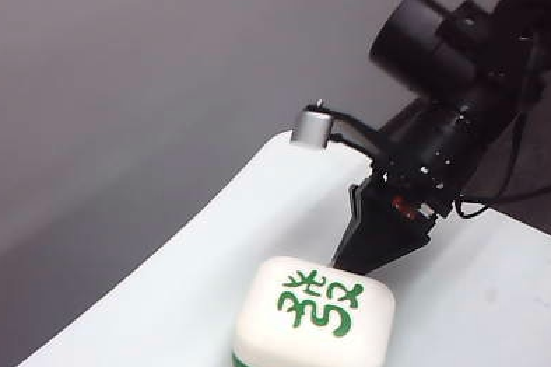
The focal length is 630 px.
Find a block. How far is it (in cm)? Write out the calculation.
Pixel: (313, 324)
Edges: (241, 310), (386, 348)
Size in pixels = √((386 − 241)² + (348 − 310)²) = 150 px
Actual size ≈ 10.3 cm
Depth = focal length × actual size ÷ size in pixels = 630 × 10.3 ÷ 150 = 43.3 cm
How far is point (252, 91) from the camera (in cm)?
118.0
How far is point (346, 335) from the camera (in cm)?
42.6
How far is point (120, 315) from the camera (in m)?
0.486
